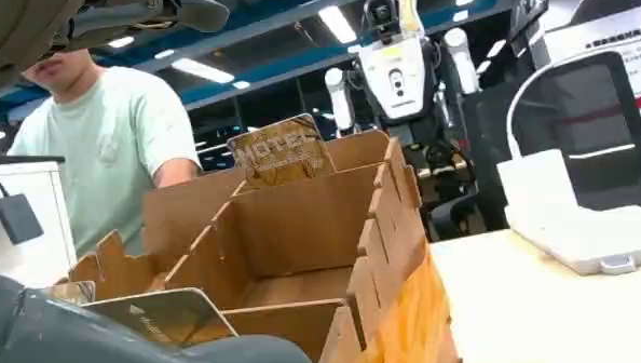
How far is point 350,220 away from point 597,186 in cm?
122.1

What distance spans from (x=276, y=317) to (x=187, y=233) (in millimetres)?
168

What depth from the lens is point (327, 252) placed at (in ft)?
0.835

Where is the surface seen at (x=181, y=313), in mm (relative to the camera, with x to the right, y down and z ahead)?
(-38, 36, 128)

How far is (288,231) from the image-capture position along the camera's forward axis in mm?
259

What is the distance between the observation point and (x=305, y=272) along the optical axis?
26.1 cm

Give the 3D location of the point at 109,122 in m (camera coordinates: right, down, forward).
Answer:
(-0.466, -0.129, 0.987)

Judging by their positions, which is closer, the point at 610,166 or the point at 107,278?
the point at 107,278

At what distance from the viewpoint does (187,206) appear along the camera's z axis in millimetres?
310

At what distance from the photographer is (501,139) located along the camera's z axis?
1354 millimetres

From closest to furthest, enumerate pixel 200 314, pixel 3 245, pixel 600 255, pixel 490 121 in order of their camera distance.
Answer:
pixel 200 314, pixel 600 255, pixel 3 245, pixel 490 121

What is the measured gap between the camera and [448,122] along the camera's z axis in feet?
6.493

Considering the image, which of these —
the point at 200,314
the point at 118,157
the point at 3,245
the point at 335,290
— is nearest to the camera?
the point at 200,314

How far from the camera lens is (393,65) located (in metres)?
2.030

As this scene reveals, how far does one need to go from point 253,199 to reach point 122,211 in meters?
0.839

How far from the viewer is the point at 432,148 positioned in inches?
76.82

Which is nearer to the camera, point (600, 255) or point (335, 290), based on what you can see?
point (335, 290)

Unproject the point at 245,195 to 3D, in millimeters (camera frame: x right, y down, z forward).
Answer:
(-43, 8, 264)

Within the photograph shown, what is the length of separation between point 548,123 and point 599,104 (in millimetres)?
125

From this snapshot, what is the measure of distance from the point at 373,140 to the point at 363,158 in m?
0.011

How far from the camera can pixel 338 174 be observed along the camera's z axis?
9.64 inches

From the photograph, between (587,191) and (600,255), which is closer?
(600,255)

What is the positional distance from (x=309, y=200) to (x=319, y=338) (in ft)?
0.335
